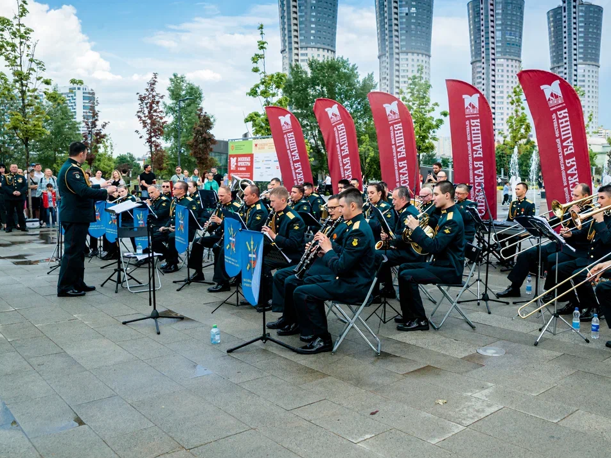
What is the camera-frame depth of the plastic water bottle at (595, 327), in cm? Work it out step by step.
Edge pixels: (595, 313), (594, 339)
Real size across the line of sight ≈ 29.8 cm
Size in pixels = √((595 − 594)² + (339 − 313)²) = 26 px
Focal length ≈ 520 px
Distance from the camera = focal length × real size ÷ size in pixels = 520 × 29.8 ÷ 26 = 596.0 cm
